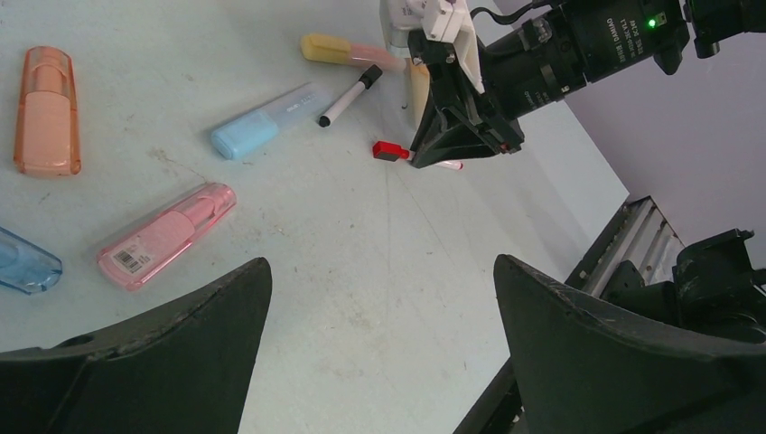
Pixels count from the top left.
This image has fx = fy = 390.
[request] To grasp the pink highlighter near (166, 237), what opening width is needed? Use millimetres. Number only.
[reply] 26
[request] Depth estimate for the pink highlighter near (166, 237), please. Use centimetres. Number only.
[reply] 21.8
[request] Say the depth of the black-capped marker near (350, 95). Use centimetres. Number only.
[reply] 35.5
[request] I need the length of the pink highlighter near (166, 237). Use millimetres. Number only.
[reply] 84
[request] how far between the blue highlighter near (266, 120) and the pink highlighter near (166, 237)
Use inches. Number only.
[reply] 4.3
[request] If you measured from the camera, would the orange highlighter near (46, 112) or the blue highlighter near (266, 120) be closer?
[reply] orange highlighter
